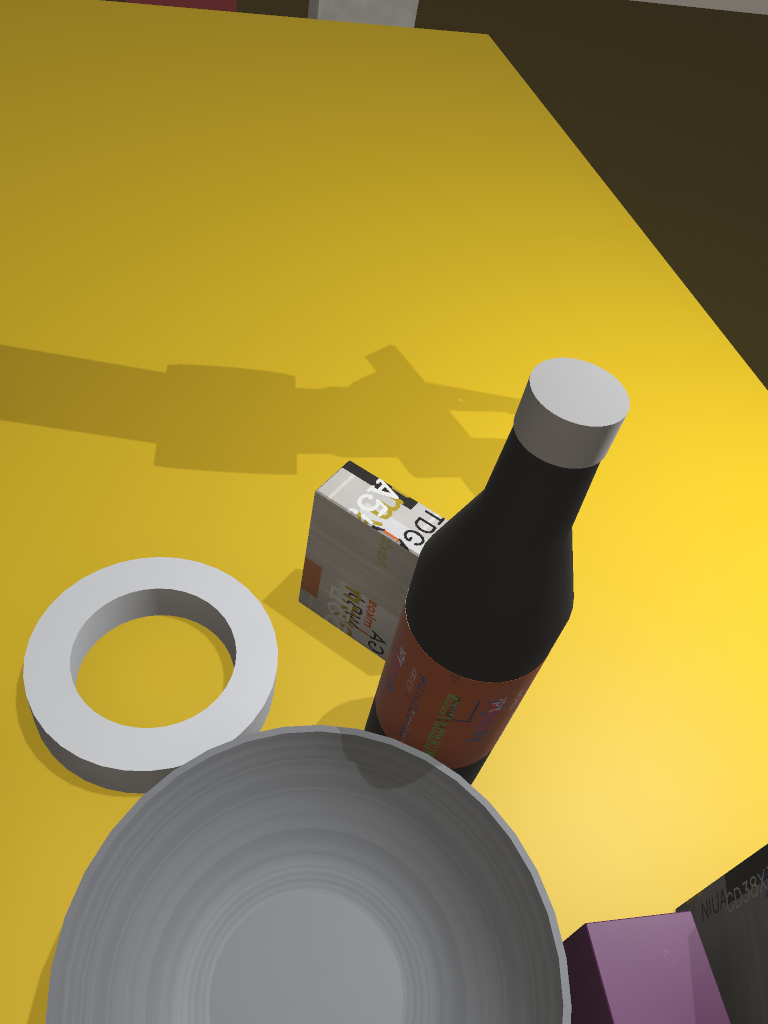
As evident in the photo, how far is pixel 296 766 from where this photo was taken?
35.6 cm

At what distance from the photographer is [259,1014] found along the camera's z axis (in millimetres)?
323

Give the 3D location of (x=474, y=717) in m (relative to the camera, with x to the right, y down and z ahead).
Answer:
(0.036, 0.081, 0.329)

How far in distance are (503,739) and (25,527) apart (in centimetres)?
28.2

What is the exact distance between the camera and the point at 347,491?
0.391 m

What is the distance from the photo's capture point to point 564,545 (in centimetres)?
27.8

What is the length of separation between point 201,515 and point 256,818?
19.0cm

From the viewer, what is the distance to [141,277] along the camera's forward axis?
24.60 inches

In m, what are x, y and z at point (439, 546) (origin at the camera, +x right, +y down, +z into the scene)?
(0.020, 0.012, 0.298)

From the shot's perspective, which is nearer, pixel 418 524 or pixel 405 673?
pixel 405 673

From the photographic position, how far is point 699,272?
2673mm

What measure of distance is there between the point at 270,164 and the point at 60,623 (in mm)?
530

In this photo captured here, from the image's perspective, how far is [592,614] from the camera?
0.484 meters

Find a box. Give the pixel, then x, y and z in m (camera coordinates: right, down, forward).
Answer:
(363, 554), at (-0.010, 0.020, 0.396)

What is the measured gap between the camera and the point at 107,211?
0.675 m

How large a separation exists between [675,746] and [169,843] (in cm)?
26.0

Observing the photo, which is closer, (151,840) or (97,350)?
(151,840)

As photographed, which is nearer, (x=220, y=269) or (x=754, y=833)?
(x=754, y=833)
